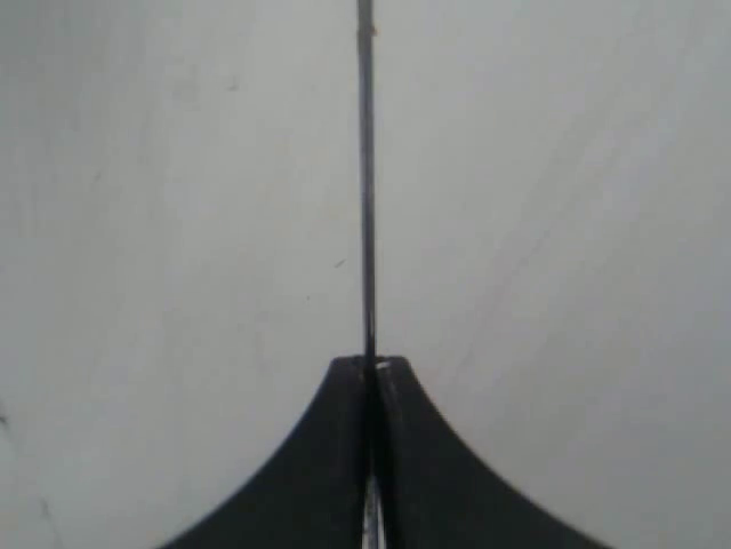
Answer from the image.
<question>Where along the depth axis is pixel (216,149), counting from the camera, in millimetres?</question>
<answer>It's about 178 mm away.</answer>
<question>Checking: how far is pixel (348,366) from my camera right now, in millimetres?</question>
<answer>Around 110 mm.</answer>
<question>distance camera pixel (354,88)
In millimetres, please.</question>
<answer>Maybe 168 mm.</answer>
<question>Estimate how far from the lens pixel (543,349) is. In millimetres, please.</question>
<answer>Estimated at 194 mm.</answer>
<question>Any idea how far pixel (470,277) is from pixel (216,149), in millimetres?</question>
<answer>Roughly 92 mm in a straight line.</answer>
